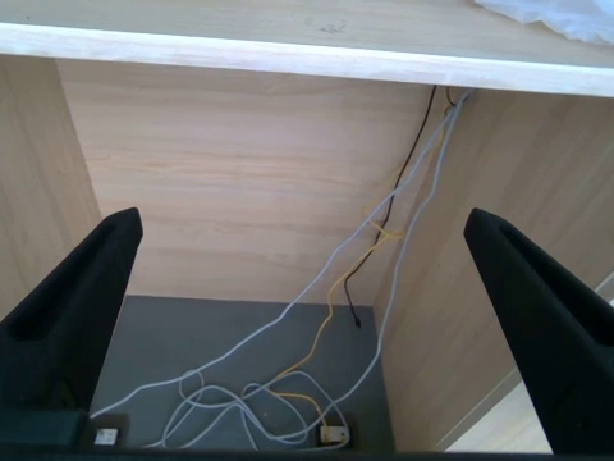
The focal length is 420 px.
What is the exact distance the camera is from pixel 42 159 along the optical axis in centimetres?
72.6

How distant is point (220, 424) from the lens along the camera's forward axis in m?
1.018

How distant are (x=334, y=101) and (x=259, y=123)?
0.152 meters

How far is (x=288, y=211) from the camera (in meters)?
1.021

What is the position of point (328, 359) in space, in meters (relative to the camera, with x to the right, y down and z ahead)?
(0.055, 0.343, 1.154)

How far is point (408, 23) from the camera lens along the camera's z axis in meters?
0.303

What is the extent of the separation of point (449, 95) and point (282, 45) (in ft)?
2.081

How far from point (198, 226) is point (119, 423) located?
500 millimetres

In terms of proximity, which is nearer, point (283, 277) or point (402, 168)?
point (402, 168)

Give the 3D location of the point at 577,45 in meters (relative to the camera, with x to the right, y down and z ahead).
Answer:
(0.180, -0.123, 0.307)

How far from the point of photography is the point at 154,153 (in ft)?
2.926

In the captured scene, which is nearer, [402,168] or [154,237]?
[402,168]

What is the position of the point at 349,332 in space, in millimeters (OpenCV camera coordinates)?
(118, 285, 1214)

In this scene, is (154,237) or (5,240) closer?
(5,240)

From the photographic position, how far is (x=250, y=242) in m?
1.086

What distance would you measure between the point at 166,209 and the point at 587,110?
0.805 metres

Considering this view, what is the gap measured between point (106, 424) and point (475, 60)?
108.7 cm

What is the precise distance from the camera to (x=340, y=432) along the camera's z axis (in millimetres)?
1037

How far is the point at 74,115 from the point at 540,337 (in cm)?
91.4

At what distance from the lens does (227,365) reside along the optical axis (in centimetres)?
111.0

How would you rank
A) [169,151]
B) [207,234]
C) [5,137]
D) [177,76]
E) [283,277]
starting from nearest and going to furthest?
[5,137], [177,76], [169,151], [207,234], [283,277]

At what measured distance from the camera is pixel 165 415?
101.5cm

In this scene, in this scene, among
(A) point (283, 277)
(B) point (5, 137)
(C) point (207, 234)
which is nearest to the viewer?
(B) point (5, 137)
